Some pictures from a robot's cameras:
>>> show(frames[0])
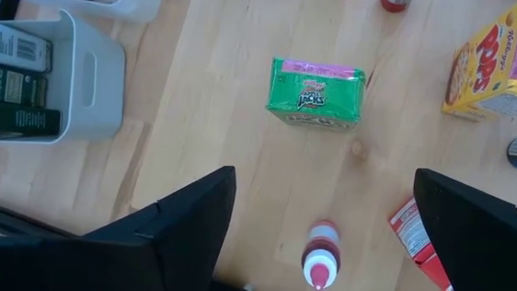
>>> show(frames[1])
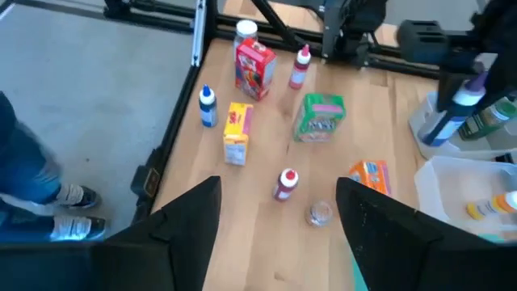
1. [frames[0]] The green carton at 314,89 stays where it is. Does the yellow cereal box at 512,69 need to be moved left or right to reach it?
left
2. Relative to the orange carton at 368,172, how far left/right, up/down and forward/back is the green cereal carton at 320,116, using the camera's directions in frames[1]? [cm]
left by 6.1 centimeters, up by 9.6 centimeters, forward by 6.8 centimeters
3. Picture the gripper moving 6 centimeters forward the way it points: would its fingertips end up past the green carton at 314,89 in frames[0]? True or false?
false
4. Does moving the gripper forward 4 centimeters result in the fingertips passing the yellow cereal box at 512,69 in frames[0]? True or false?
false
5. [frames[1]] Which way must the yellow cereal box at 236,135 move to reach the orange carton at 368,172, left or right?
right
